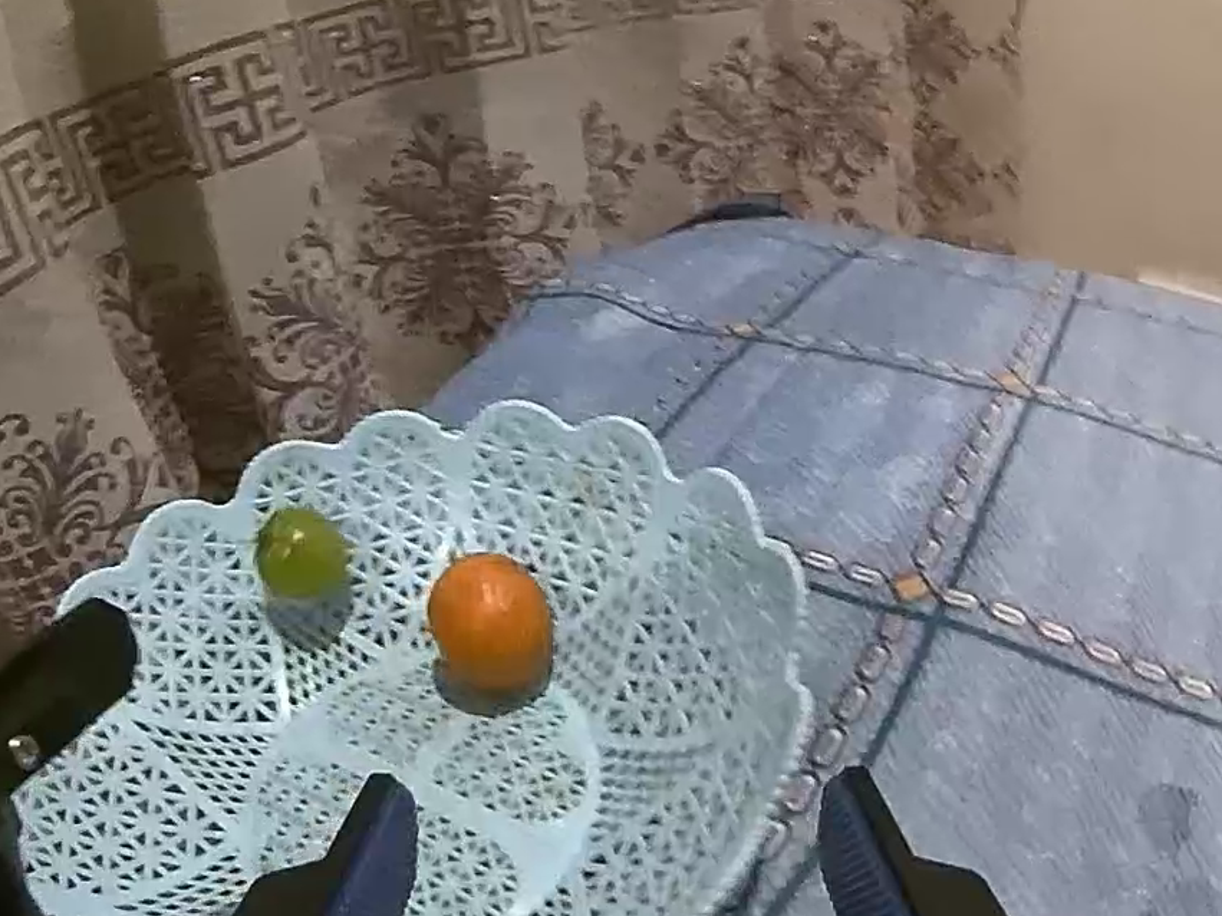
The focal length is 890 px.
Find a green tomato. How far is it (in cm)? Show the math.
Location: (303, 557)
Edge pixels: (302, 507), (302, 597)
Size in the image = 597 - 507 = 90 px
Actual size ~ 2.8 cm
Depth = focal length * actual size / size in the image = 890 * 2.8 / 90 = 27.7 cm
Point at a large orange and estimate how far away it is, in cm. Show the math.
Location: (486, 609)
Edge pixels: (462, 557), (521, 688)
Size in the image = sqrt((521 - 462)**2 + (688 - 557)**2) = 144 px
Actual size ~ 3.9 cm
Depth = focal length * actual size / size in the image = 890 * 3.9 / 144 = 24.1 cm
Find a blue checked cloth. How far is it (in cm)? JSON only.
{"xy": [1212, 629], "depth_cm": 22.9}
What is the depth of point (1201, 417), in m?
0.306
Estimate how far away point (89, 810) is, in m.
0.204
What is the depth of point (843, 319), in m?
0.392
